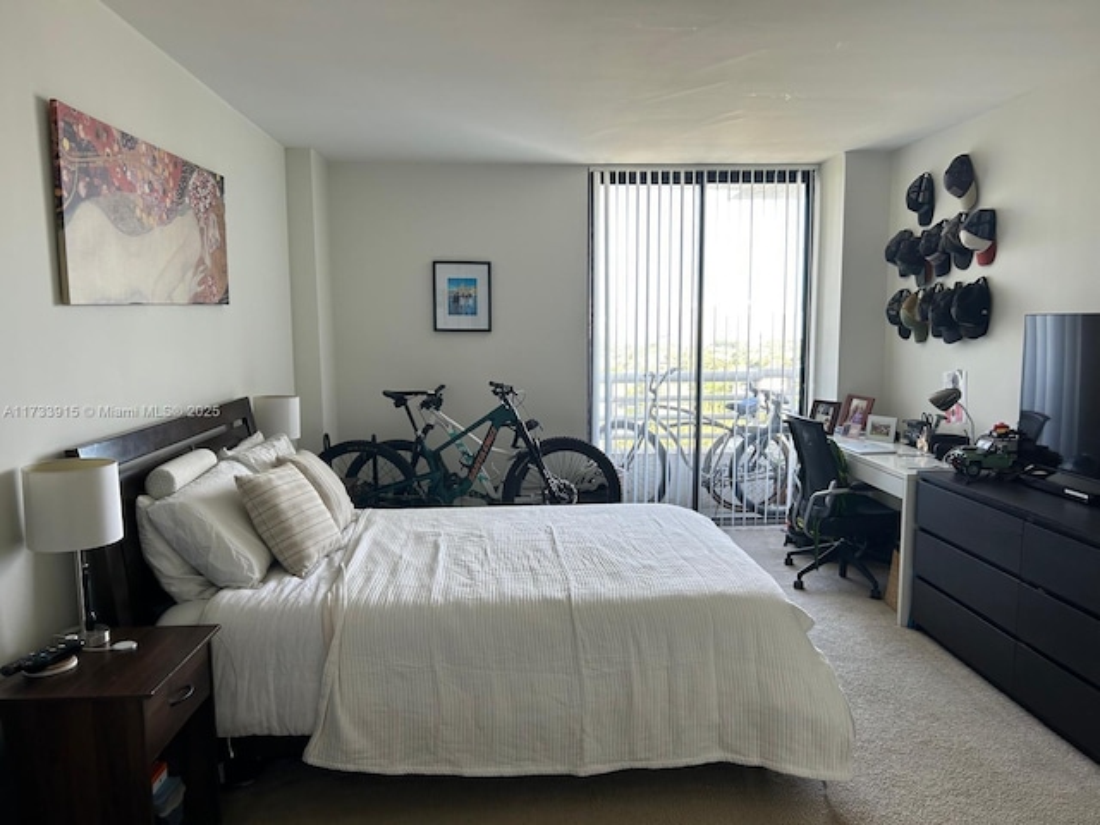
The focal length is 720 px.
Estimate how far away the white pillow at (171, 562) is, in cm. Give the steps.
Endpoints: (137, 497), (211, 598)
True span ≈ 40.2 cm
Span in the image = √((211 - 137)² + (598 - 497)²) = 125 px
Distance = focal length · true span / span in the image = 720 · 40.2 / 125 = 231.6 cm
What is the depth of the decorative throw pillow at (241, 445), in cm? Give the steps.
Endpoints: (220, 458), (262, 434)
True span ≈ 21.6 cm
Span in the image = √((262 - 220)² + (458 - 434)²) = 48 px
Distance = focal length · true span / span in the image = 720 · 21.6 / 48 = 324.0 cm
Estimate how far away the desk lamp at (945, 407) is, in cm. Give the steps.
Endpoints: (933, 393), (975, 436)
True span ≈ 30.7 cm
Span in the image = √((975 - 933)² + (436 - 393)²) = 60 px
Distance = focal length · true span / span in the image = 720 · 30.7 / 60 = 368.4 cm
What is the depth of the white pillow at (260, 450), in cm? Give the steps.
Endpoints: (225, 459), (292, 443)
True span ≈ 29.8 cm
Span in the image = √((292 - 225)² + (459 - 443)²) = 69 px
Distance = focal length · true span / span in the image = 720 · 29.8 / 69 = 311.0 cm
